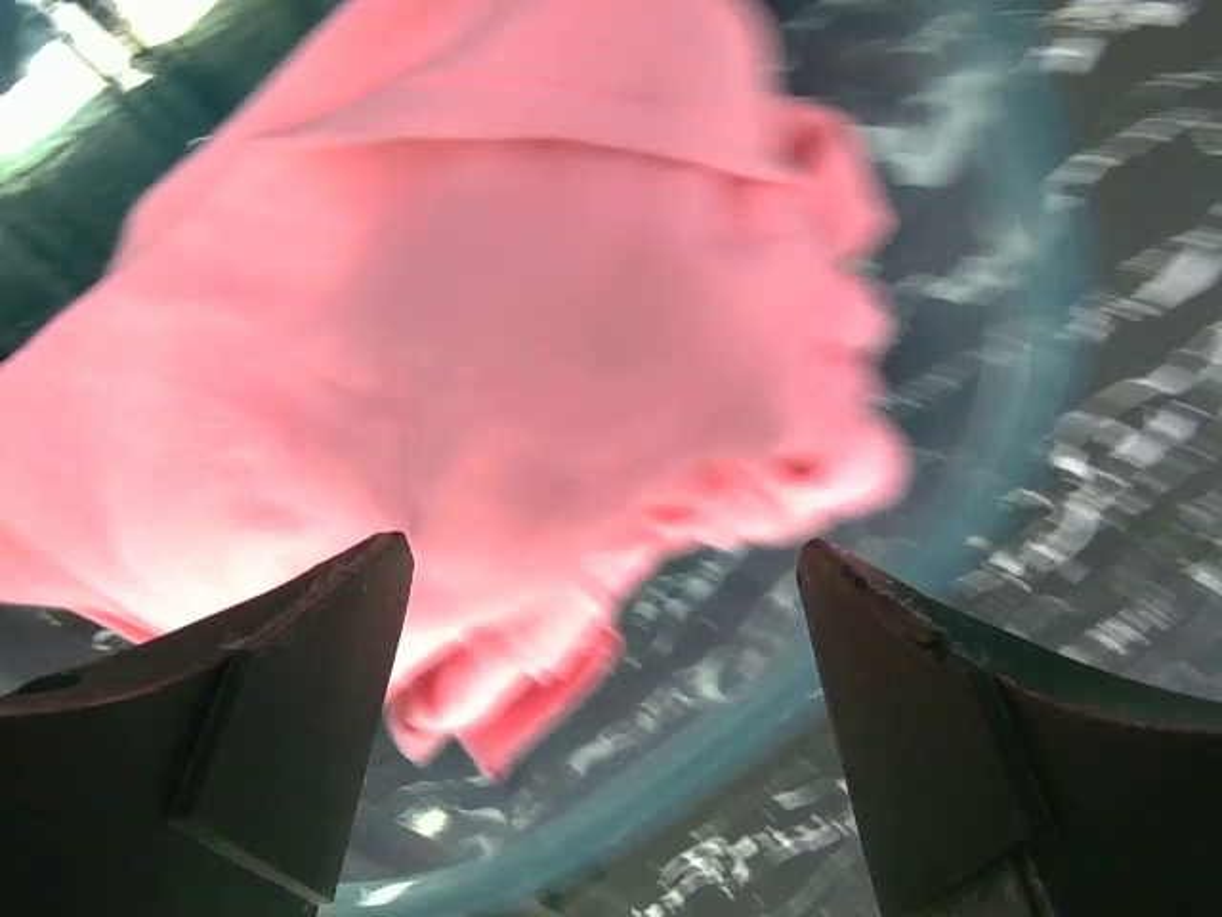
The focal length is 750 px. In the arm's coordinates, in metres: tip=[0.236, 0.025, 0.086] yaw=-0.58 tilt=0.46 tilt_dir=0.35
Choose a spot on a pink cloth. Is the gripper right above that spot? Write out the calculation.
Pink cloth: at (499, 291)
Going straight down, the gripper lands at: (587, 527)
Offset right in the image ≈ -0.014 m
Offset up in the image ≈ 0.049 m
Image right, in the arm's axes = (cos(yaw), sin(yaw)) = (cos(-0.58), sin(-0.58)) = (0.836, -0.548)
Image up, in the arm's axes = (-sin(yaw), cos(yaw)) = (0.548, 0.836)
Move = offset right * image right + offset up * image up = -0.014 * (0.836, -0.548) + 0.049 * (0.548, 0.836) = (0.015, 0.049) m
Target = tip + move = (0.236, 0.025) + (0.015, 0.049) = (0.251, 0.074) m
Distance to move = sqrt(0.015^2 + 0.049^2) = 0.051 m
Lined up (within 0.02 m)? 0.051 >= 0.02, so no
